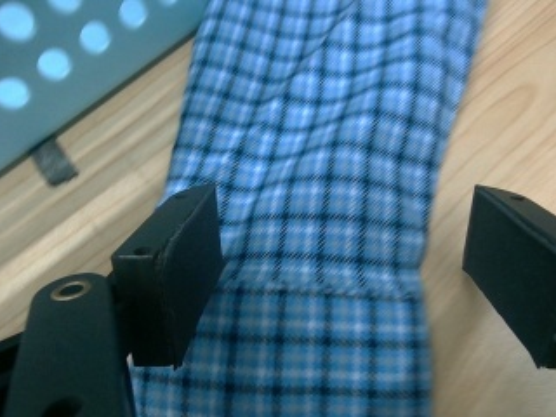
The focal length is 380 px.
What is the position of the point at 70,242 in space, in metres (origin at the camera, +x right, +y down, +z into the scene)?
(-0.064, 0.010, 0.122)

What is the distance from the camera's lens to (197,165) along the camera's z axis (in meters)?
0.125

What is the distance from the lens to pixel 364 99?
121 mm

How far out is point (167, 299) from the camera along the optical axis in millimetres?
70

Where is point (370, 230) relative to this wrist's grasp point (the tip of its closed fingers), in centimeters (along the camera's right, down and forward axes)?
(0.7, -0.1, -0.4)

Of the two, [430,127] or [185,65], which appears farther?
[185,65]

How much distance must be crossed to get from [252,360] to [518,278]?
6.6 centimetres

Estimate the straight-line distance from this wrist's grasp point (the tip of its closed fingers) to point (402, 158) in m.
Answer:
0.029

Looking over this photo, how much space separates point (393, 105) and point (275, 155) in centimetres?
4.1

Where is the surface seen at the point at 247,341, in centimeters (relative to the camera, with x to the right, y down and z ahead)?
(-0.8, 3.5, 10.0)

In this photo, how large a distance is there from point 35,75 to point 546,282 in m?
0.143

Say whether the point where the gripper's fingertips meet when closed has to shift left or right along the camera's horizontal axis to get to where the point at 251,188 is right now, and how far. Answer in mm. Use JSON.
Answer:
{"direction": "left", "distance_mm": 28}

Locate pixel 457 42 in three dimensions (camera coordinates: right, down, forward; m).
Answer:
(0.065, -0.061, 0.131)

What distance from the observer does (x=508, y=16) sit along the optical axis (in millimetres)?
137

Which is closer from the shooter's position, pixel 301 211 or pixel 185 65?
pixel 301 211

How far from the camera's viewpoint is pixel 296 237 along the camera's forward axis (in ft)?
0.362

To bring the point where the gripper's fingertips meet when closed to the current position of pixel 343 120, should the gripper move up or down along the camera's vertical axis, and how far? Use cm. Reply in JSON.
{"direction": "up", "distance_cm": 3.6}

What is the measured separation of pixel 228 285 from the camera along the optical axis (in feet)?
0.340

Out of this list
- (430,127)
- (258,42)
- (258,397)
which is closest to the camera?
(258,397)

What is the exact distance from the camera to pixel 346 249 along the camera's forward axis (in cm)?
10.8

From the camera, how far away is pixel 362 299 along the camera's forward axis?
0.329 ft

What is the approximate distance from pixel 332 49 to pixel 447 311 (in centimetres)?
9.5

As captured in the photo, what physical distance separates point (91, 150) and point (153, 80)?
0.113ft

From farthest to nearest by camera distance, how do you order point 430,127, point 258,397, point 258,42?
point 258,42 > point 430,127 > point 258,397

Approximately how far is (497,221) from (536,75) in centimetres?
8.6

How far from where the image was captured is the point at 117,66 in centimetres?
13.6
